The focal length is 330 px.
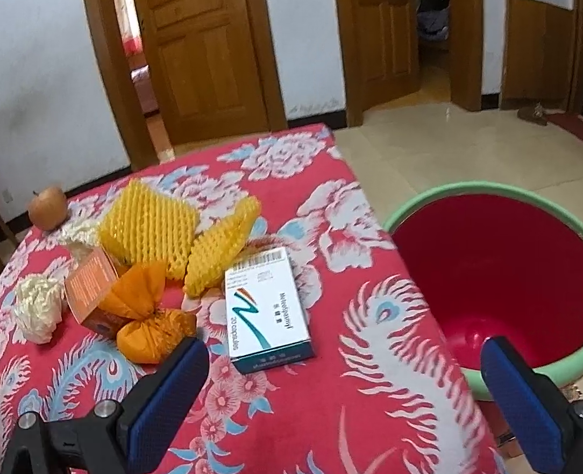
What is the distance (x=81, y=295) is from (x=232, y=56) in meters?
1.947

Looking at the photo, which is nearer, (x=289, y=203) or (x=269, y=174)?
(x=289, y=203)

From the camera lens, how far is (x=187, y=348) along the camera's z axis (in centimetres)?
10.1

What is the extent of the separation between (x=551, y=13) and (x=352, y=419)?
8.909 ft

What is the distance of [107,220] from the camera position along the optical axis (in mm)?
242

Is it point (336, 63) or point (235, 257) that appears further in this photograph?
point (336, 63)

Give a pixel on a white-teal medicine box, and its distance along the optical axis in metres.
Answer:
(267, 310), 0.205 metres

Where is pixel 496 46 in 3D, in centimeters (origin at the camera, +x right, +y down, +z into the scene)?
(130.4, -130.7, 162.2)

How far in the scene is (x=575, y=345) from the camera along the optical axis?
0.721 ft

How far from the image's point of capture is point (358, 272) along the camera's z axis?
0.241 m

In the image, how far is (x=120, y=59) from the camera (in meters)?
1.542

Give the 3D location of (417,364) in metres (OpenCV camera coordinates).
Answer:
(0.072, 0.075, 0.172)

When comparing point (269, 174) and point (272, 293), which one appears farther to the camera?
point (269, 174)

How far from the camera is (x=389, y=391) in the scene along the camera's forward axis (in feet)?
0.536

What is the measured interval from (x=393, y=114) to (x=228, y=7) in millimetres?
1269

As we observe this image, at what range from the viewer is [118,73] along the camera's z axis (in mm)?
1531

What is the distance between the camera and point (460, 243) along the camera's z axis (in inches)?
14.02

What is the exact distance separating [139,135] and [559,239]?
6.761ft
